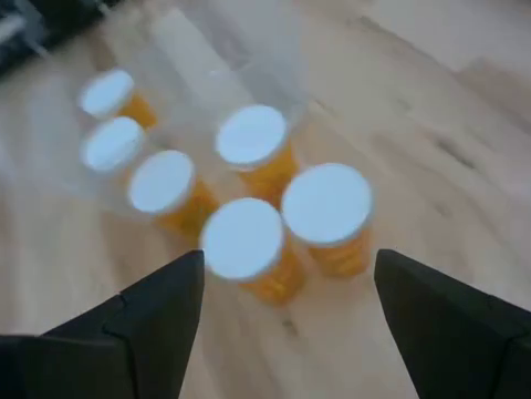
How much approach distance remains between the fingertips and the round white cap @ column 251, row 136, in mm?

121 mm.

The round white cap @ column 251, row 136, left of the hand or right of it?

Left.

